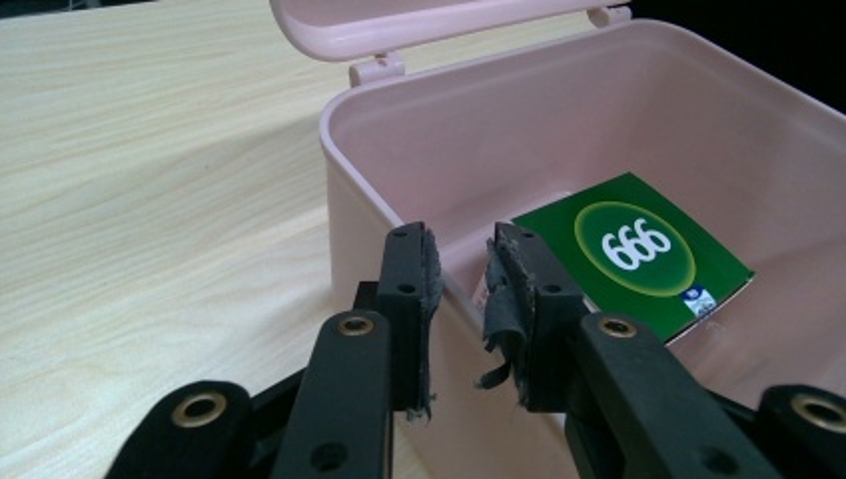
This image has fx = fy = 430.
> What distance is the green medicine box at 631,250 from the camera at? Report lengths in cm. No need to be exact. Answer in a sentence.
Seen from the camera, the green medicine box at 631,250 lies at a depth of 18 cm.
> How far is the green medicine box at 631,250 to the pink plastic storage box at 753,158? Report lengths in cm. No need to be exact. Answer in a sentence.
The direct distance between the green medicine box at 631,250 and the pink plastic storage box at 753,158 works out to 10 cm.
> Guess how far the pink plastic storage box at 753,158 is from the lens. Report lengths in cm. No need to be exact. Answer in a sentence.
Seen from the camera, the pink plastic storage box at 753,158 lies at a depth of 22 cm.
